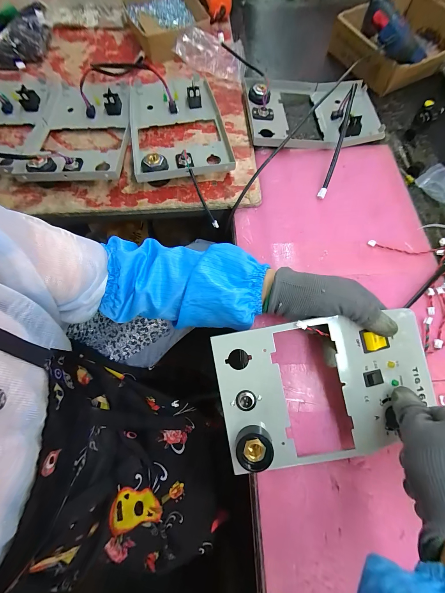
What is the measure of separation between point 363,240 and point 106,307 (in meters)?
0.38

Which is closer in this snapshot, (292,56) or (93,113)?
(93,113)

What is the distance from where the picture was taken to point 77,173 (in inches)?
13.89

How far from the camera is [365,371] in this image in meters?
0.26

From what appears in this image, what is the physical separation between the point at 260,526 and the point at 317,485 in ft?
0.25

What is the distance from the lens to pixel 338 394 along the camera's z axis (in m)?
0.27

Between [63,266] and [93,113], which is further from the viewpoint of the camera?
[93,113]

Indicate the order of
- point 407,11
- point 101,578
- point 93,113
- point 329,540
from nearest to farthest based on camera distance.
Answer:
point 329,540
point 93,113
point 407,11
point 101,578

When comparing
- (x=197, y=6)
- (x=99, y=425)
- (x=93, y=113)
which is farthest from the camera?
(x=197, y=6)

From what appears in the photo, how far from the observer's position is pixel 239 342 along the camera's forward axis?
0.891ft

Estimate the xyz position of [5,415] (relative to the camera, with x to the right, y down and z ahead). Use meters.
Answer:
(-0.155, 0.085, 0.176)

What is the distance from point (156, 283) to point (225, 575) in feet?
2.94

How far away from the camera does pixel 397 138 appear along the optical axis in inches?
17.49

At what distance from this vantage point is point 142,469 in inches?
15.65

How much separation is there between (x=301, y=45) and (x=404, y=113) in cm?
32.4

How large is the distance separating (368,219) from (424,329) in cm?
17.1

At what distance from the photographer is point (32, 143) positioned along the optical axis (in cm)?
42.1

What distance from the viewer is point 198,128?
42.9cm

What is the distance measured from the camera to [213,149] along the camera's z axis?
39.1 cm

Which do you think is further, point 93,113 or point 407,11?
point 407,11

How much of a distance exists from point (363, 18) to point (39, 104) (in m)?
0.69

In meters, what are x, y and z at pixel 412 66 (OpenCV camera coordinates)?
(0.337, -0.408, 0.436)

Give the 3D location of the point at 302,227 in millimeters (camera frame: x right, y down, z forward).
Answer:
(121, -105, 372)
